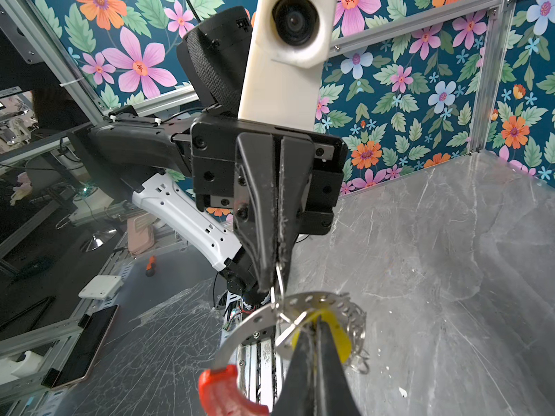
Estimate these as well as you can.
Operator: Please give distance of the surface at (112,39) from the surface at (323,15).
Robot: Measured in 3D, the distance from the surface at (112,39) to the surface at (323,15) is 638 millimetres.
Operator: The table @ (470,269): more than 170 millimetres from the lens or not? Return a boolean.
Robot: true
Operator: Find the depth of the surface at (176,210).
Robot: In this image, the depth of the surface at (176,210) is roughly 445 millimetres.
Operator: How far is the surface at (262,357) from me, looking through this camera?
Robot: The distance between the lens and the surface at (262,357) is 464 millimetres.
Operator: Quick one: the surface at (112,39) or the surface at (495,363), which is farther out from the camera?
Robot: Comparing the surface at (495,363) with the surface at (112,39), the object at greater depth is the surface at (112,39).
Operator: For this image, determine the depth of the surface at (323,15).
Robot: Looking through the camera, the surface at (323,15) is about 102 millimetres away.
